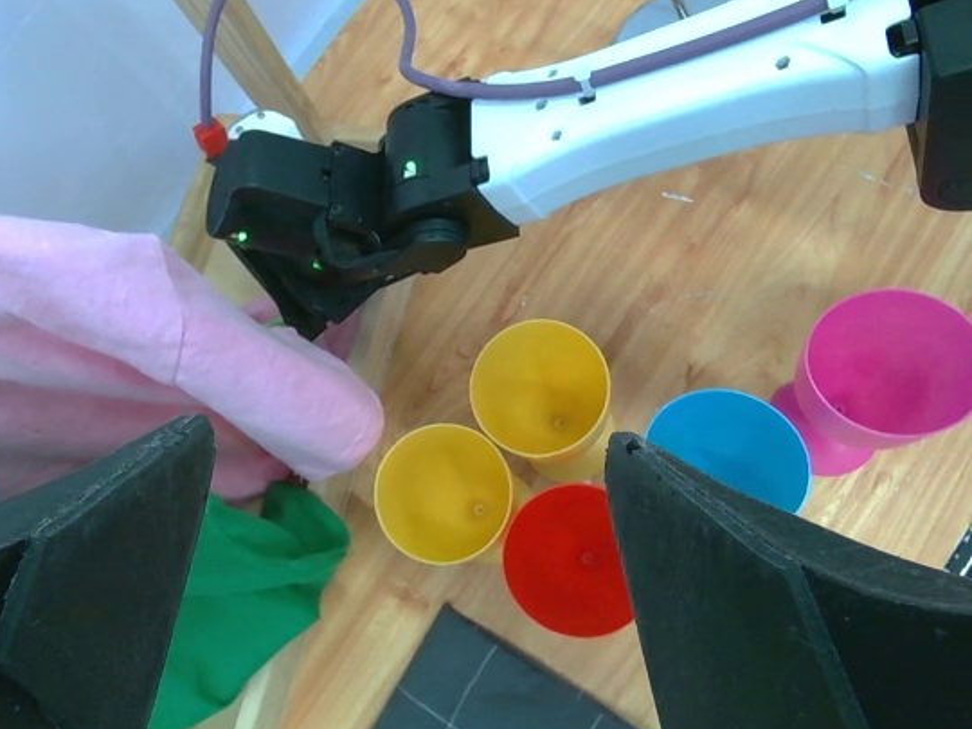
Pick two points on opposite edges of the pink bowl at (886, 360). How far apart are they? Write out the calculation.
Physical size ~ 8.7 cm
Edge pixels: (882, 290), (882, 447)
Apparent size = 447 - 290 = 157 px
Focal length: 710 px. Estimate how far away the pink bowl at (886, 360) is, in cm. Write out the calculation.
Depth = focal length * physical size / apparent size = 710 * 8.7 / 157 = 39.3 cm
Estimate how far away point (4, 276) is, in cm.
24.0
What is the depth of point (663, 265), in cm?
58.6
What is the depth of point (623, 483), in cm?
13.5
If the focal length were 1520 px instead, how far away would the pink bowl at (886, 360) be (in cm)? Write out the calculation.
Depth = focal length * physical size / apparent size = 1520 * 8.7 / 157 = 84.2 cm
